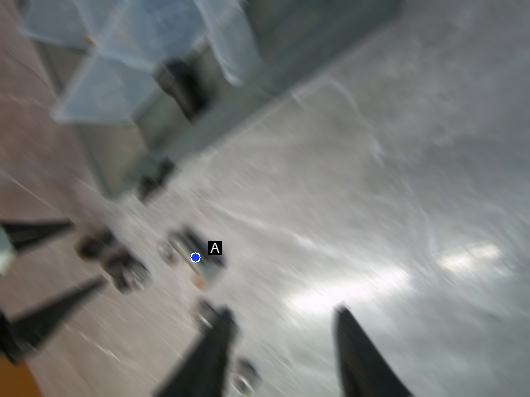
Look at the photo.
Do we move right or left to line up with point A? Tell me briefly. Left!
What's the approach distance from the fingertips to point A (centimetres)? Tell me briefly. 9.3 cm along the approach axis.
